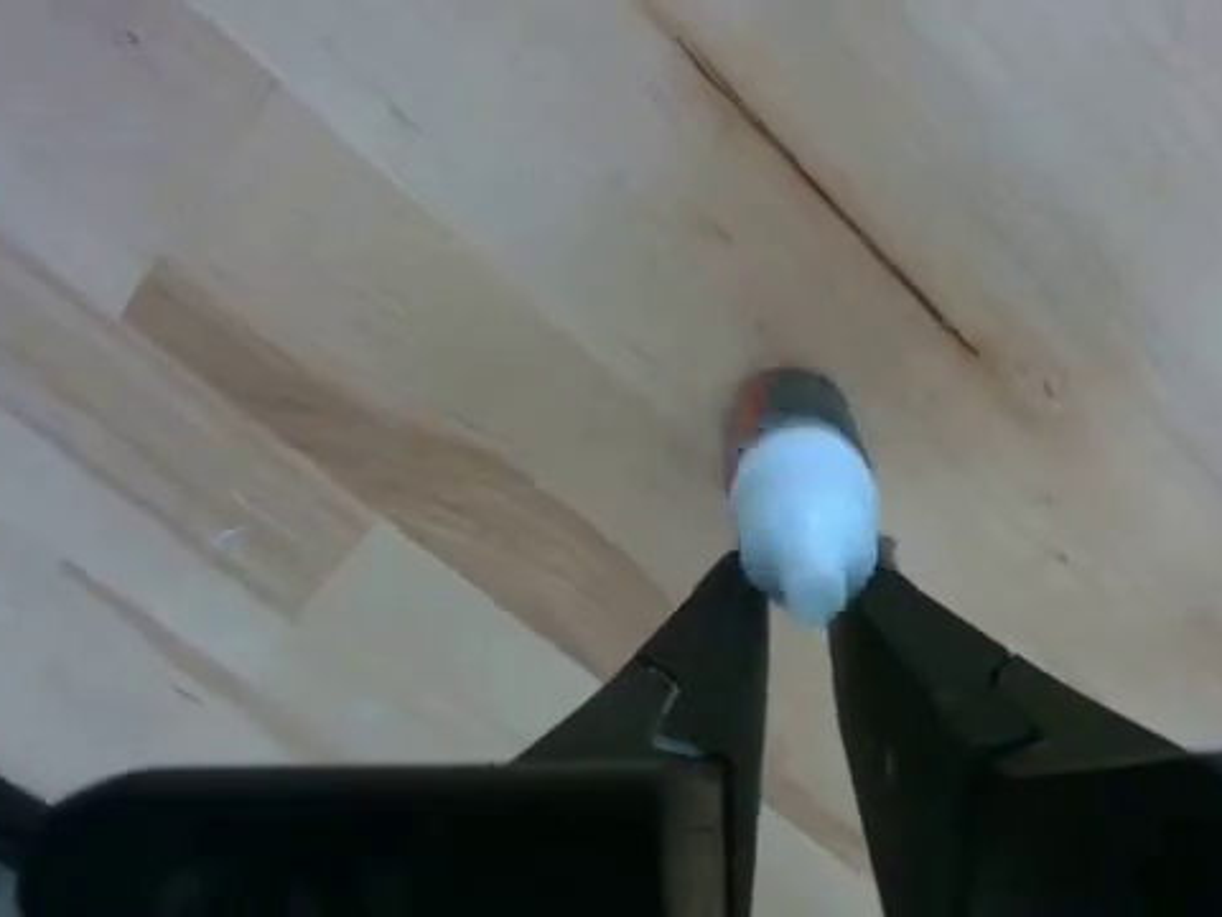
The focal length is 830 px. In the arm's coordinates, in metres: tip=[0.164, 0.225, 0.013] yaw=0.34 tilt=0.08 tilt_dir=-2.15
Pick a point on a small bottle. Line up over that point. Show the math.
Small bottle: pixel (803, 495)
Going straight down, the gripper lands at: (812, 518)
Offset right in the picture ~ -0.003 m
Offset up in the picture ~ 0.019 m
Picture right, in the arm's axes = (cos(yaw), sin(yaw)) = (cos(0.34), sin(0.34)) = (0.943, 0.333)
Picture up, in the arm's axes = (-sin(yaw), cos(yaw)) = (-0.333, 0.943)
Move = offset right * picture right + offset up * picture up = -0.003 * (0.943, 0.333) + 0.019 * (-0.333, 0.943) = (-0.009, 0.017) m
Target = tip + move = (0.164, 0.225) + (-0.009, 0.017) = (0.155, 0.242) m
Length of the move = sqrt((-0.009)**2 + 0.017**2) = 0.019 m
Lined up to begin with (within 0.02 m)? 0.019 < 0.02, so yes
